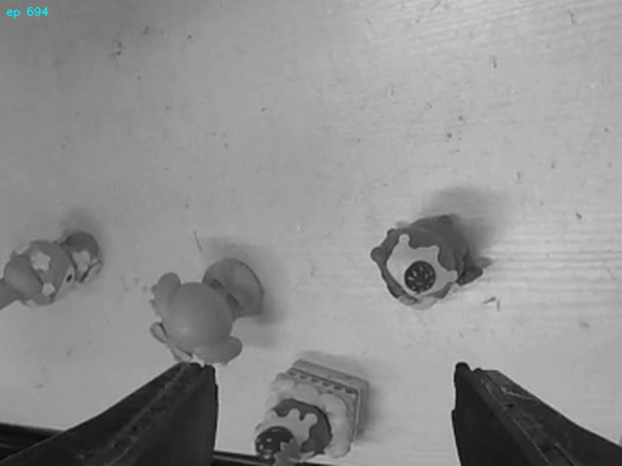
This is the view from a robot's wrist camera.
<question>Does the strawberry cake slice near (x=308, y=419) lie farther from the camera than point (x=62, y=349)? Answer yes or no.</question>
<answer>No.</answer>
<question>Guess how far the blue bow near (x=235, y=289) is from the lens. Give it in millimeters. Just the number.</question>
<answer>410</answer>
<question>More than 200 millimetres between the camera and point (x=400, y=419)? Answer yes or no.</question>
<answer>Yes.</answer>
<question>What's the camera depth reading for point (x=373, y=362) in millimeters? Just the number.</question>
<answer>396</answer>
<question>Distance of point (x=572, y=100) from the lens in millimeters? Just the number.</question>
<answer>310</answer>
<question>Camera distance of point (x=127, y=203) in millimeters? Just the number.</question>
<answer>455</answer>
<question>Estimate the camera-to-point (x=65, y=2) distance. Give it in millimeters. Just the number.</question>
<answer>437</answer>
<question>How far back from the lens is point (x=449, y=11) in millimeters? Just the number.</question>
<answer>327</answer>
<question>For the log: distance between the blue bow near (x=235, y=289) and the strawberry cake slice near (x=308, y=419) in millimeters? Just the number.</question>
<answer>86</answer>
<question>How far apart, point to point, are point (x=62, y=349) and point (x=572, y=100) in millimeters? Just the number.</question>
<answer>391</answer>
